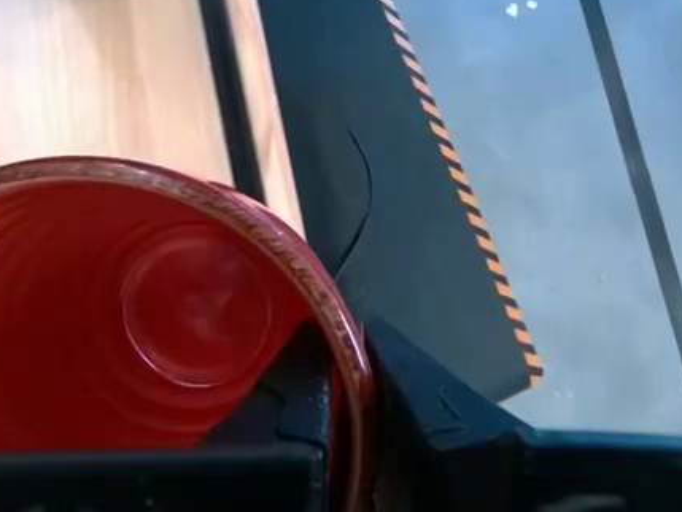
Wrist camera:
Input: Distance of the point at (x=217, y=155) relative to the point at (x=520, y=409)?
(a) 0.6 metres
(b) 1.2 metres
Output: (b) 1.2 metres
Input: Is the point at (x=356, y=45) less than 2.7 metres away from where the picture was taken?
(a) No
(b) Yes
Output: (b) Yes
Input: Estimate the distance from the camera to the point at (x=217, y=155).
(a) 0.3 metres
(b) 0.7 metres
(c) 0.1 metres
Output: (a) 0.3 metres
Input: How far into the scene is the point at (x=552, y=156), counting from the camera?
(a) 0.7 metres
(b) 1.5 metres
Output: (b) 1.5 metres
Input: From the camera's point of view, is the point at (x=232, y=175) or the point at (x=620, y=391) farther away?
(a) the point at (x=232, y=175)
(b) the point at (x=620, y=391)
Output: (b) the point at (x=620, y=391)
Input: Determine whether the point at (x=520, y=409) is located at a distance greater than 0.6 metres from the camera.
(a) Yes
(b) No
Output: (a) Yes
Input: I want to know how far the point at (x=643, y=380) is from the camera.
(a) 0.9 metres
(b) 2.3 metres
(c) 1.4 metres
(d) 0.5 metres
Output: (c) 1.4 metres
